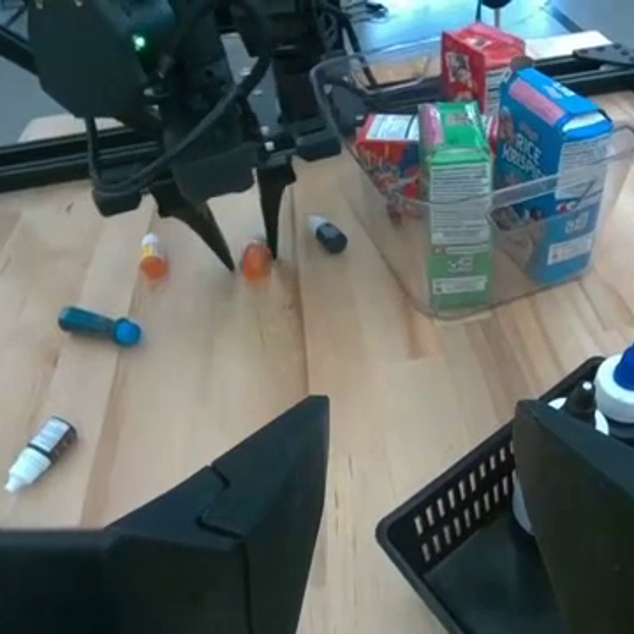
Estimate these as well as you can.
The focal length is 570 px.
For the small vial located at (x=53, y=439) and the blue-tipped bottle located at (x=627, y=377) to be equally far from the camera by moving only the small vial located at (x=53, y=439), should the small vial located at (x=53, y=439) go toward the camera or away from the camera? Return JSON.
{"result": "toward the camera"}
If the photo were cut vertically halfway between the small vial located at (x=53, y=439) and the blue-tipped bottle located at (x=627, y=377), would the blue-tipped bottle located at (x=627, y=377) be on the right or left piece? Return JSON.
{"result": "right"}
Suppose the orange-capped vial located at (x=155, y=265) slid a tiny bit left within the picture. Would its on-screen distance from the small vial located at (x=53, y=439) grow? Return JSON.
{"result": "no"}
Which side edge of the image does the blue-tipped bottle located at (x=627, y=377) manage to be nearer to than the orange-capped vial located at (x=155, y=265), right or left? Return JSON.
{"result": "right"}
When rendering a z-buffer whose values increase with distance from the camera, which has the larger value, the blue-tipped bottle located at (x=627, y=377) or the orange-capped vial located at (x=155, y=265)? Return JSON.
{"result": "the orange-capped vial"}
Sweeping your gaze down the frame from its upper edge, which would you notice first, the orange-capped vial located at (x=155, y=265) or the small vial located at (x=53, y=439)? Return JSON.
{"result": "the orange-capped vial"}
